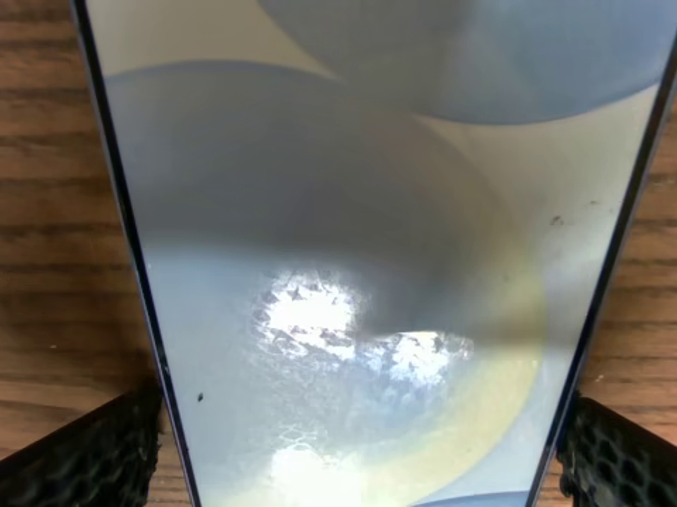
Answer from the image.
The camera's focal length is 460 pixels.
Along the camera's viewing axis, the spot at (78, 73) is 6.7 centimeters out.
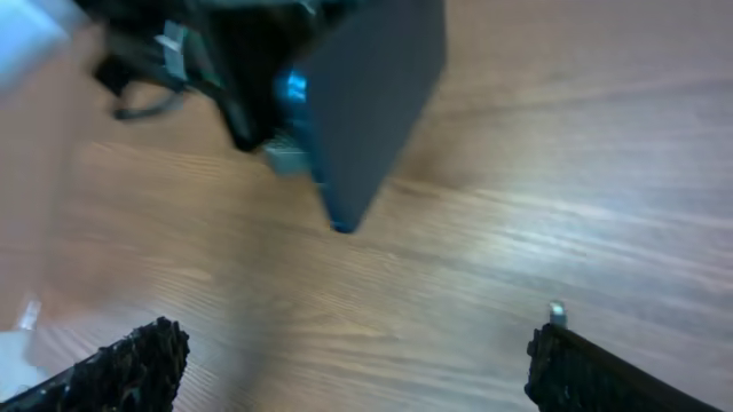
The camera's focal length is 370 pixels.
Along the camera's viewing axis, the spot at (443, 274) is 36.9 centimeters out.
